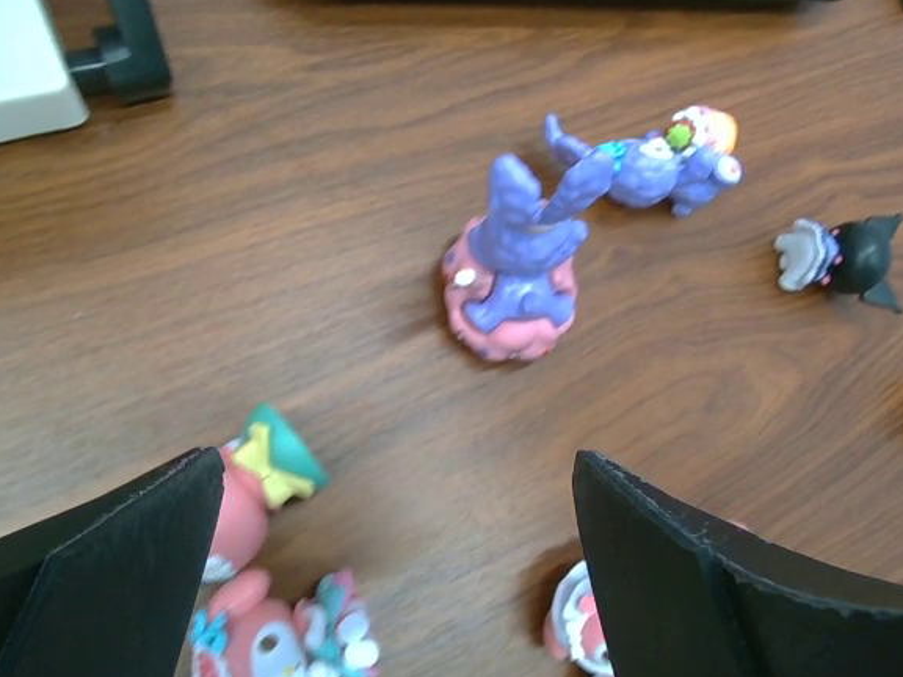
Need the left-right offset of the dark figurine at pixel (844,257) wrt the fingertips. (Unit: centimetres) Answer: right: 21 centimetres
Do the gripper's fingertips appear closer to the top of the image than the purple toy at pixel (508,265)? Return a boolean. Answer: false
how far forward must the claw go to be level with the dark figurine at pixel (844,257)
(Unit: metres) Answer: ~0.15 metres
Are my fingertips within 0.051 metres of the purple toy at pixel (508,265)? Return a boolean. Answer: false
